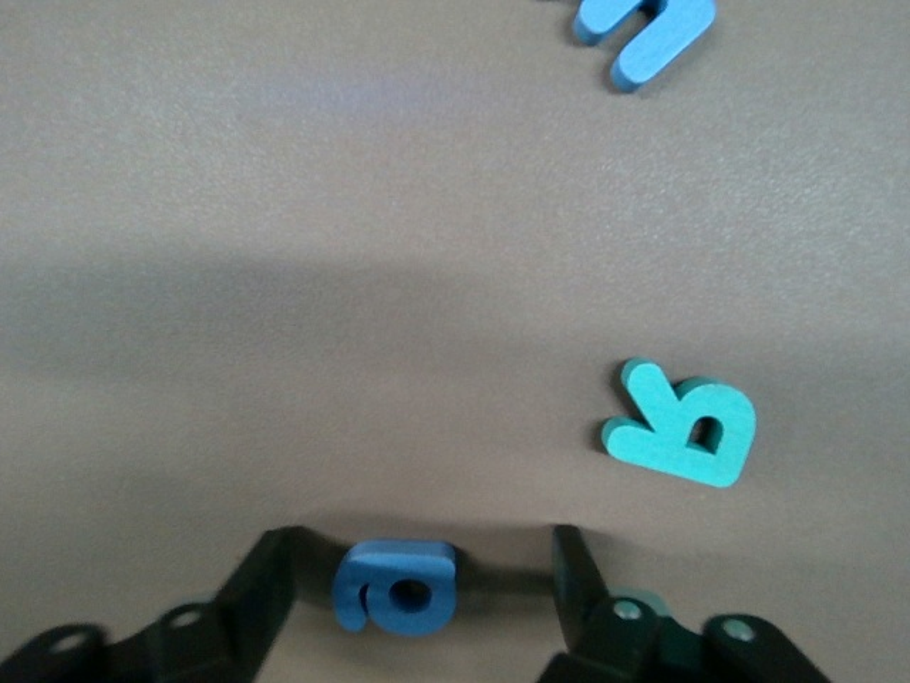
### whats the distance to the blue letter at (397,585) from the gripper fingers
1.6 cm

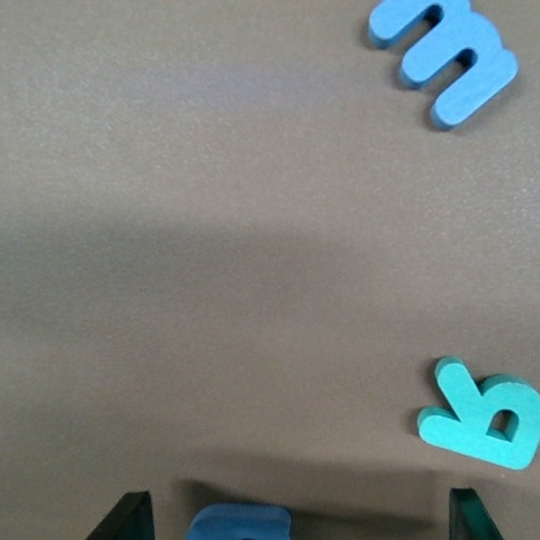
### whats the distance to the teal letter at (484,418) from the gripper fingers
6.5 cm

